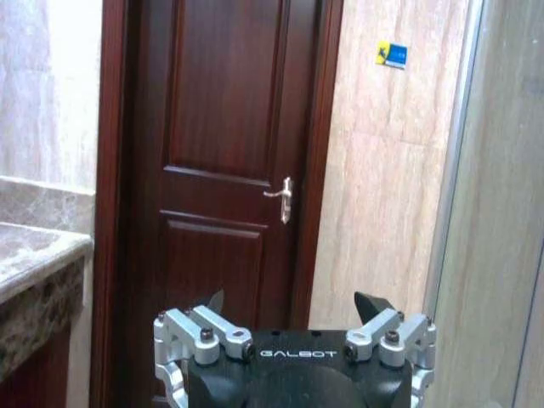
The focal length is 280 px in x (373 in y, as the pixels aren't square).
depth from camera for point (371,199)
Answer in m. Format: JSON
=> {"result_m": 1.12}
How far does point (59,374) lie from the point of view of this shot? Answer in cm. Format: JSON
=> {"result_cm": 101}
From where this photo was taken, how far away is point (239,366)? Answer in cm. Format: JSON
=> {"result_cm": 13}
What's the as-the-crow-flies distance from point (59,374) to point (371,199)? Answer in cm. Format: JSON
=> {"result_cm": 129}
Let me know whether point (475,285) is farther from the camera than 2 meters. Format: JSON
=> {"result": false}
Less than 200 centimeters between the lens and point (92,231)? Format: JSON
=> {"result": true}
